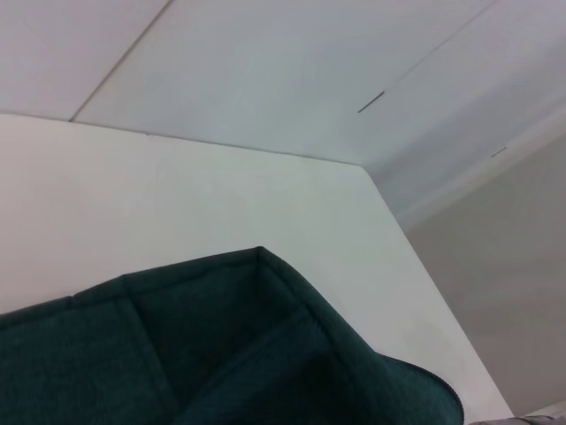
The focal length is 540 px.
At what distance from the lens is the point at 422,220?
1532 millimetres

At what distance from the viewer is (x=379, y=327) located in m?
0.653

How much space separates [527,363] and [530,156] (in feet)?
1.774

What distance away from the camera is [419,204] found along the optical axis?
1.384 metres

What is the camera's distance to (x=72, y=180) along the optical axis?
417 millimetres

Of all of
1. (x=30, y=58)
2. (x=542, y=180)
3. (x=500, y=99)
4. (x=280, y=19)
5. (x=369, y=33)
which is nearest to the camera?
(x=30, y=58)

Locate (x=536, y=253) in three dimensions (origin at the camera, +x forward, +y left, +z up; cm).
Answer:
(141.0, -67.1, -10.0)

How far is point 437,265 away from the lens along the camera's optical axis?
1.541 meters

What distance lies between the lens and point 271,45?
1.570ft

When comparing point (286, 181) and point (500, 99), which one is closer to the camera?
point (286, 181)

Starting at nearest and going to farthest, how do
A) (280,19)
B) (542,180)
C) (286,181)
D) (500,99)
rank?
(280,19), (286,181), (500,99), (542,180)

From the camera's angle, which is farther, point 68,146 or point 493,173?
point 493,173

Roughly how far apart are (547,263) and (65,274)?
1333mm

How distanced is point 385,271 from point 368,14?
0.371m

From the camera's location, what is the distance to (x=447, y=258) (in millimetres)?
1526

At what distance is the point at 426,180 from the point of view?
1192 mm

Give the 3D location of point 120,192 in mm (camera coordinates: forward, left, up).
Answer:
(449, 130, 19)

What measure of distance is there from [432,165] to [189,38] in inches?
30.94

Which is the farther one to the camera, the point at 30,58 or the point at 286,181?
the point at 286,181

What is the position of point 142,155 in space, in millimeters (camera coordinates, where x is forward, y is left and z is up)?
(498, 124, 55)

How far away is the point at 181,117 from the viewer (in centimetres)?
52.1

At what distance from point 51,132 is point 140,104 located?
78 millimetres

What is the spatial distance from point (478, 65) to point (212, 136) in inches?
15.75
